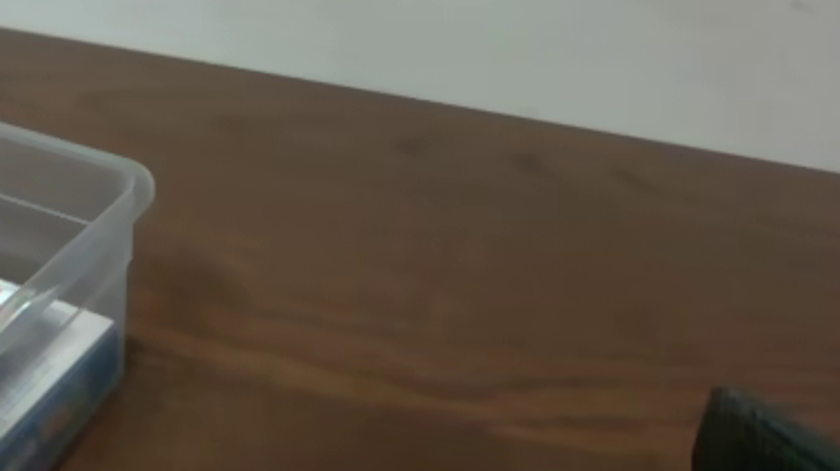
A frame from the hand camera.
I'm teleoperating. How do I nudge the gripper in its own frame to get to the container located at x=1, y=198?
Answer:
Measured from the fingertips in the gripper's frame, the container located at x=1, y=198 lies 14.9 cm to the left, 6.8 cm down and 20.9 cm forward.
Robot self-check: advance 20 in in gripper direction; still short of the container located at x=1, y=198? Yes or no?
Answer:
no
